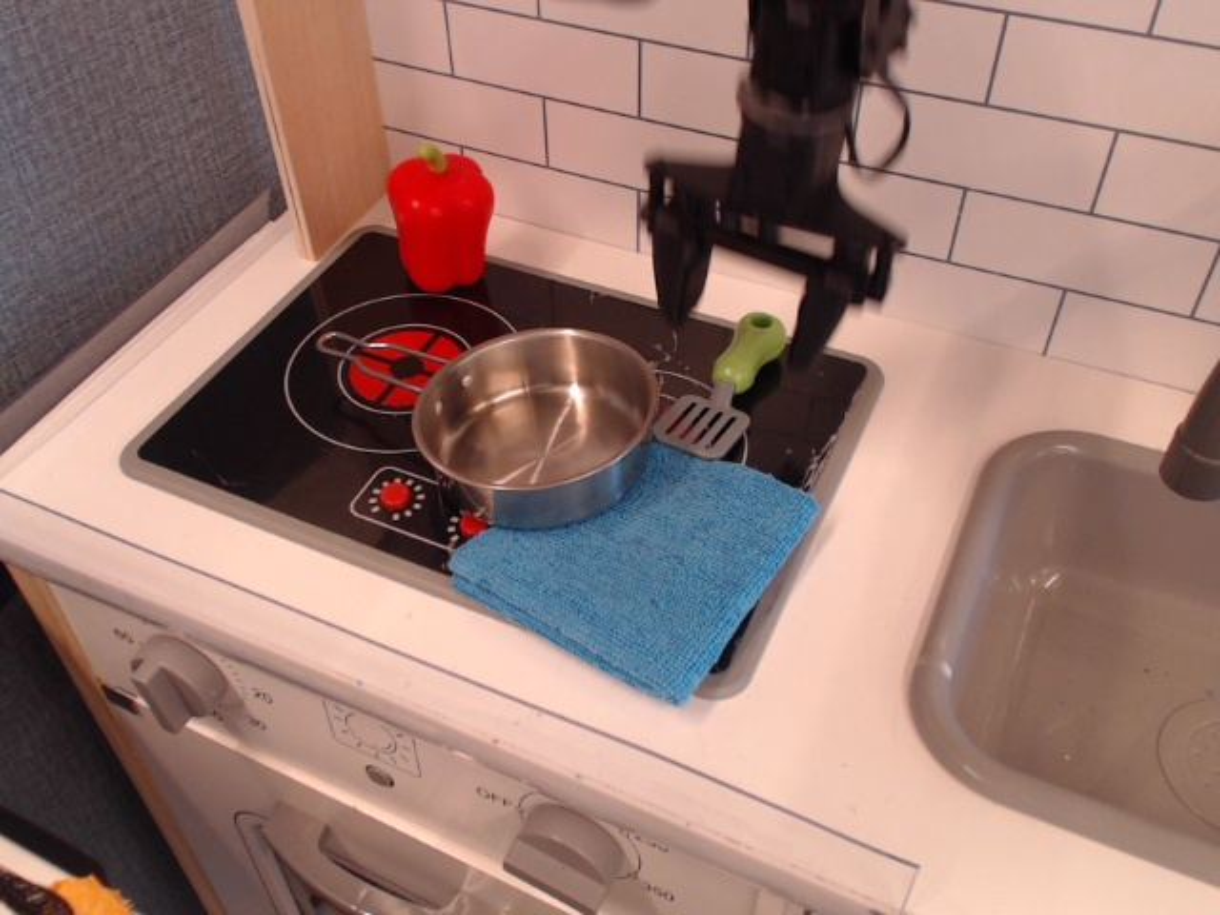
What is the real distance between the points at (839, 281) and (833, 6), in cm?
9.8
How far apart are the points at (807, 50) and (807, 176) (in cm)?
4.7
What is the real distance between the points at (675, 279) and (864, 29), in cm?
12.9
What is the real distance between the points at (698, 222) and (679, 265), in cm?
1.9
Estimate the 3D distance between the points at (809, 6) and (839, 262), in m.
0.096
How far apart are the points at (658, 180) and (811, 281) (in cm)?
7.2
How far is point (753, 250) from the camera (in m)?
0.446
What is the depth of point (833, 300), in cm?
43.1
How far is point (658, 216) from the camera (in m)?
0.446
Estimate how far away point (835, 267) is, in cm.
43.1
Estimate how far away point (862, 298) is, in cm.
43.7
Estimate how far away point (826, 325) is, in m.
0.441
